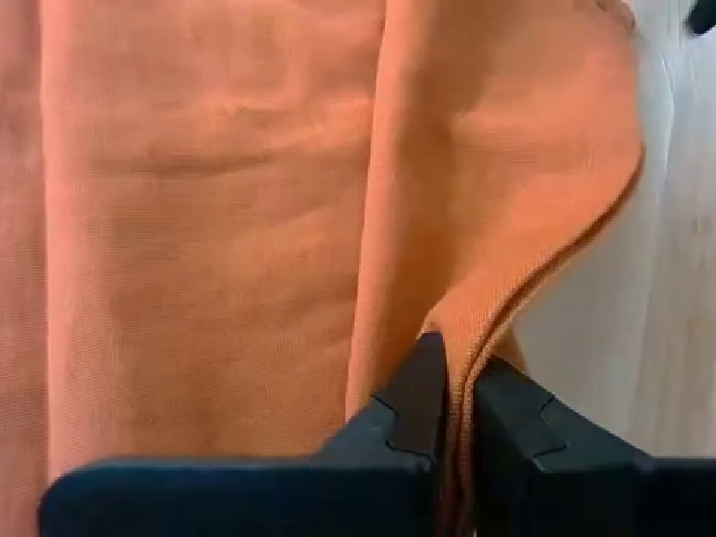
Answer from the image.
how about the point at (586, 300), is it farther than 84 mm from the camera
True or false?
True
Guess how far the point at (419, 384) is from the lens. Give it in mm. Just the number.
78
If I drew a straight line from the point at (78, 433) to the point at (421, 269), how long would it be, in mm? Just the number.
90
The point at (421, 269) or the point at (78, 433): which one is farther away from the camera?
point at (421, 269)
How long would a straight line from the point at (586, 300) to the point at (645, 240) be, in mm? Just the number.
37
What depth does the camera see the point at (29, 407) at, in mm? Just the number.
114
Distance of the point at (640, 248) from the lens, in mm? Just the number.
162
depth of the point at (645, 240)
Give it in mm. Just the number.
164
